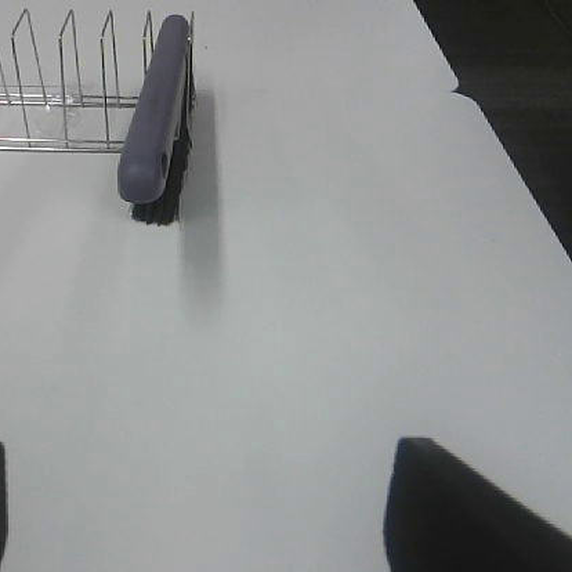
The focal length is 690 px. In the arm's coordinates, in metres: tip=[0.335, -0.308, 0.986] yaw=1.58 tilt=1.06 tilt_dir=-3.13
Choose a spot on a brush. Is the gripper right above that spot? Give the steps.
Brush: at (155, 119)
Going straight down, the gripper lands: below the image
Gap right in the image ≈ -0.021 m
Gap up in the image ≈ 0.349 m
Image right, in the arm's axes = (cos(yaw), sin(yaw)) = (cos(1.58), sin(1.58)) = (-0.009, 1.000)
Image up, in the arm's axes = (-sin(yaw), cos(yaw)) = (-1.000, -0.009)
Move = gap right * image right + gap up * image up = -0.021 * (-0.009, 1.000) + 0.349 * (-1.000, -0.009) = (-0.349, -0.024) m
New position = tip + move = (0.335, -0.308) + (-0.349, -0.024) = (-0.014, -0.332) m
Length of the move = sqrt((-0.349)^2 + (-0.024)^2) = 0.350 m
Lined up (within 0.02 m)? 0.350 >= 0.02, so no
